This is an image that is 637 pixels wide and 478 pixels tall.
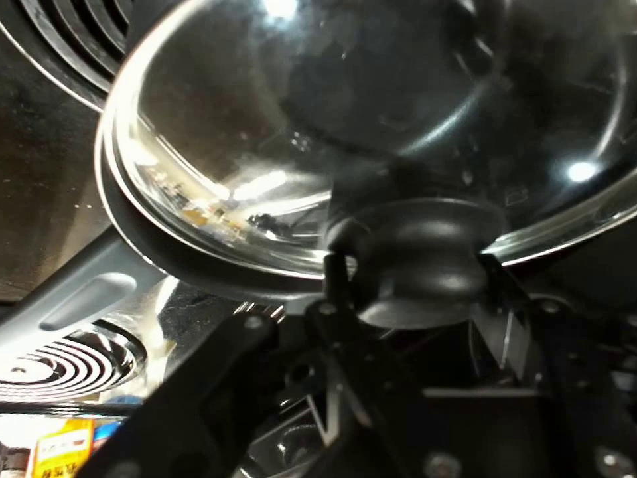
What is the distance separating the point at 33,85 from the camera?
0.794 ft

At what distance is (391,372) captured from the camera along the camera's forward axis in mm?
93

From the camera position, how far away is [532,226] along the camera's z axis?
188 millimetres

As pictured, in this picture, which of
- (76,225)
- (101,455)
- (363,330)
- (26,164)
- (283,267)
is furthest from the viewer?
(76,225)

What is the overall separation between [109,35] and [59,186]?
0.124 metres

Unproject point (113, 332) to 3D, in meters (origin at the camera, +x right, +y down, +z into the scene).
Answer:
(-0.194, 0.088, 0.463)

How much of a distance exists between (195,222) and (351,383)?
0.107 m

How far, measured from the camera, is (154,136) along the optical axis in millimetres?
149

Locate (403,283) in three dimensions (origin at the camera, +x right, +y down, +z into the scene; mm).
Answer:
(27, 14, 151)

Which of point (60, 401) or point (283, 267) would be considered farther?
point (60, 401)

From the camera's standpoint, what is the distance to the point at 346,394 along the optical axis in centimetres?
9.5

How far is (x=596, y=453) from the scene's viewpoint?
0.071m

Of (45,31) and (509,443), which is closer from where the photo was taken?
(509,443)

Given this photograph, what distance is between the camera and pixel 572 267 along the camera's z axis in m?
0.204

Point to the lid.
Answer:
[308,160]

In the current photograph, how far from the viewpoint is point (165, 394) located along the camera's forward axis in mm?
94

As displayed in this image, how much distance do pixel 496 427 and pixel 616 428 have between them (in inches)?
0.75

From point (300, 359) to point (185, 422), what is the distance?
37mm
